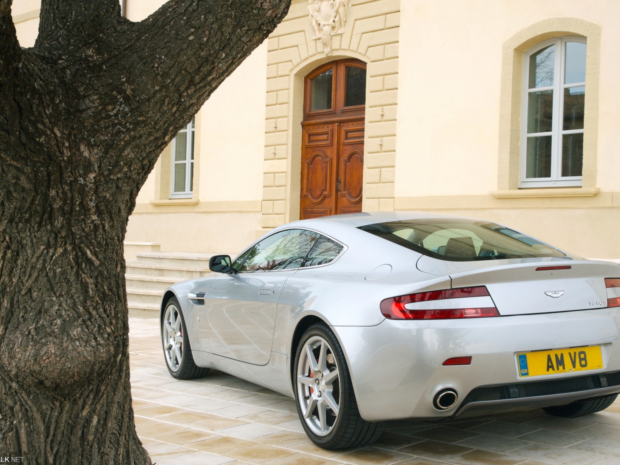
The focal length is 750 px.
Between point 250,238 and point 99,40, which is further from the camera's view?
point 250,238

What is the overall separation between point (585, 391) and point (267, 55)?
11.8 meters

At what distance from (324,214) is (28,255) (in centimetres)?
1098

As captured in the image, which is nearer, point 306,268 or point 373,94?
point 306,268

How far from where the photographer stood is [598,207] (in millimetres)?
10035

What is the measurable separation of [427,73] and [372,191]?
2.19 meters

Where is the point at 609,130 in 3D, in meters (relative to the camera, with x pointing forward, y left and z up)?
(10.01, -4.03, 1.37)

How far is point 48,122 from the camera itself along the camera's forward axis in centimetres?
307

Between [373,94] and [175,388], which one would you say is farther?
[373,94]

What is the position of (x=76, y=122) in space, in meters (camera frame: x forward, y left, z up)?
(3.18, 0.99, 0.46)

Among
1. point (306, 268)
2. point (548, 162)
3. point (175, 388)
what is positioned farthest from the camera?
point (548, 162)

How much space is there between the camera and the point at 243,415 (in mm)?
5244

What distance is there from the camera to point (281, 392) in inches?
197

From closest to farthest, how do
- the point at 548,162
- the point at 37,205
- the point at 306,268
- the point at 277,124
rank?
the point at 37,205 < the point at 306,268 < the point at 548,162 < the point at 277,124

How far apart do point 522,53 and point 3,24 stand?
379 inches

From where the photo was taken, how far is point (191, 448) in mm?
4344

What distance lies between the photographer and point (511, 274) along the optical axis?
13.1 feet

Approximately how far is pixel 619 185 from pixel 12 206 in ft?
28.3

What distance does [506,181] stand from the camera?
1105 cm

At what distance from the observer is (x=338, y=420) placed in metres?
4.16

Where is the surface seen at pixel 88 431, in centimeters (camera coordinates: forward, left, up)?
(332, 98, -88)

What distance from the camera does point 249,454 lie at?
4211 millimetres

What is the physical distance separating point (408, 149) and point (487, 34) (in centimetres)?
219
